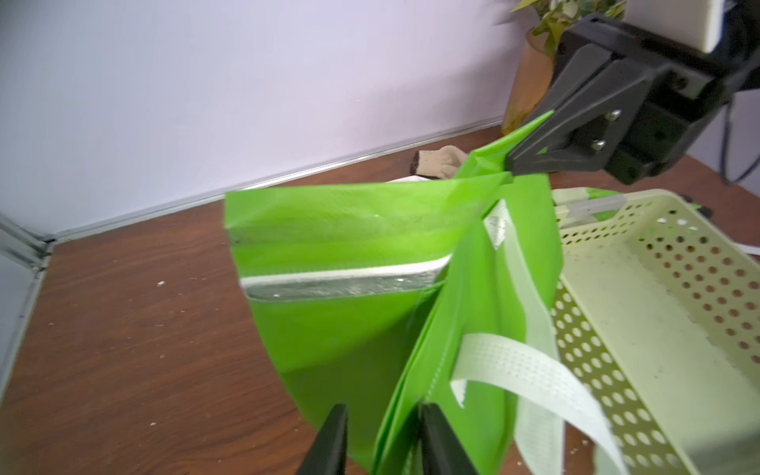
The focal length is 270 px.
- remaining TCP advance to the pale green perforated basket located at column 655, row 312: 20.3 cm
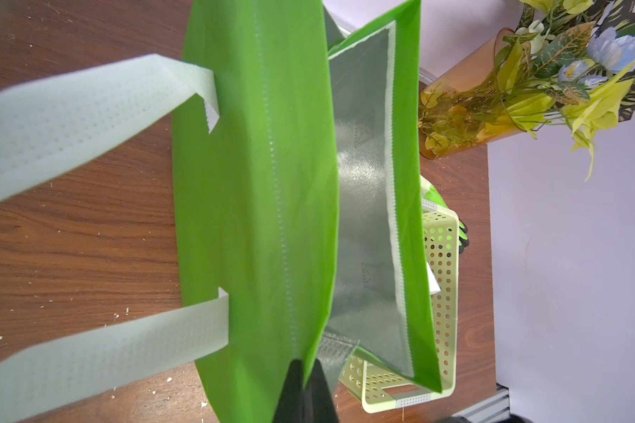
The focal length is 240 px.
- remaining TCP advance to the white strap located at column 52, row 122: 1.8 cm
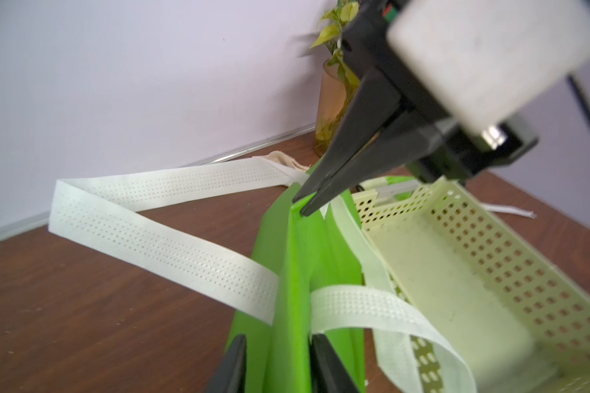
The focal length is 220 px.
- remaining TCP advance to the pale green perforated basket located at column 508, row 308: 16.3 cm
